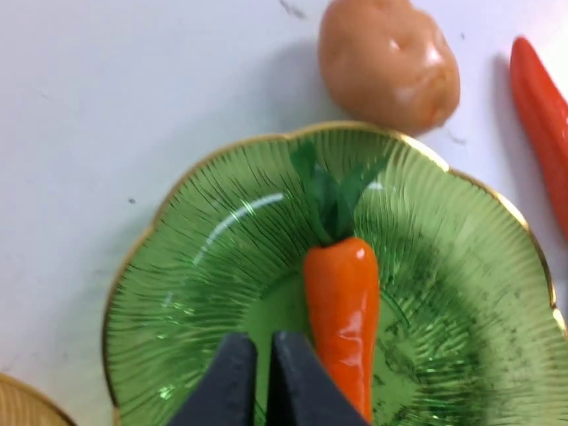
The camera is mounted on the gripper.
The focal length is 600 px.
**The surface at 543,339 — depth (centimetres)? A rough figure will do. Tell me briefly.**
Measured from the camera, the surface at 543,339 is 34 centimetres away.

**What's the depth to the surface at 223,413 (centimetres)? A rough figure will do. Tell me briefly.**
In this image, the depth of the surface at 223,413 is roughly 8 centimetres.

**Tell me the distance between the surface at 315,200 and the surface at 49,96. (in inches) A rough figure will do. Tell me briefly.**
The surface at 49,96 lies at a distance from the surface at 315,200 of about 7 inches.

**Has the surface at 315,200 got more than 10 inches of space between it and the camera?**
yep

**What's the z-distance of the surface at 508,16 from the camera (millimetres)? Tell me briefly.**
Relative to the camera, the surface at 508,16 sits at a depth of 423 millimetres.

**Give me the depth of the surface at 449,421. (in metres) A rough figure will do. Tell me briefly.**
The range from the camera to the surface at 449,421 is 0.35 metres.

